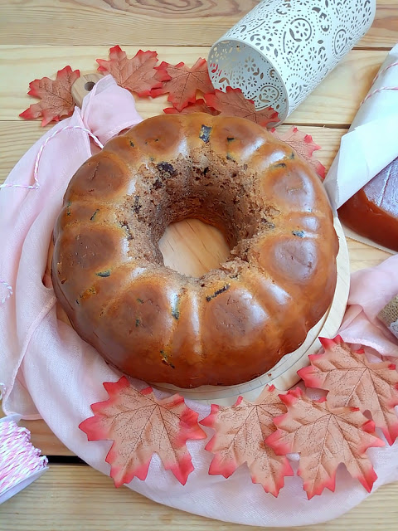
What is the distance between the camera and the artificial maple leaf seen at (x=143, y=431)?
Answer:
58.8 centimeters
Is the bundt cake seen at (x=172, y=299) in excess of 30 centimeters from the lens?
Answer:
yes
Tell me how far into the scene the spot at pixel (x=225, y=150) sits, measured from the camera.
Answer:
60.5 centimeters
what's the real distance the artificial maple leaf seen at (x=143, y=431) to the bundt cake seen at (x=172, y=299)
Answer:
11.0 centimeters
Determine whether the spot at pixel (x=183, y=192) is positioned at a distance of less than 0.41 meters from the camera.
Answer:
no
